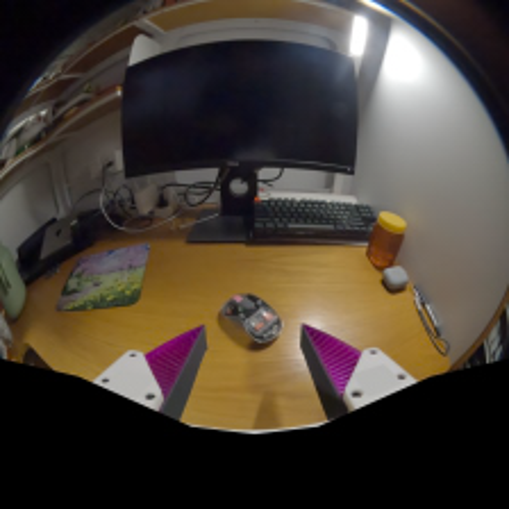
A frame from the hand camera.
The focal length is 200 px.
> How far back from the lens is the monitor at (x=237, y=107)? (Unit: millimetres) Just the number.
328
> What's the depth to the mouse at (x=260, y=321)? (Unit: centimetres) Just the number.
27.3
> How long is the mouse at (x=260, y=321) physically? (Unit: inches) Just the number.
3.6
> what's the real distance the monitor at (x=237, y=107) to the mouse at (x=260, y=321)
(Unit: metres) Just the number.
0.404
